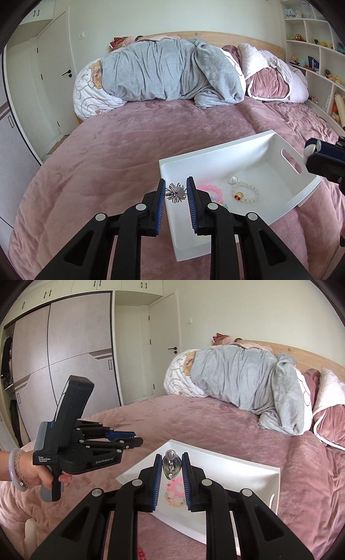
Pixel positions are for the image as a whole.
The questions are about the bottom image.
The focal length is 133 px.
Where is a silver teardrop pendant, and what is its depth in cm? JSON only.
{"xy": [170, 465], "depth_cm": 12.0}
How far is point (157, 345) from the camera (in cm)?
213.4
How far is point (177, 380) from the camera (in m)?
0.944
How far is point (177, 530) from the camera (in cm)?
20.2
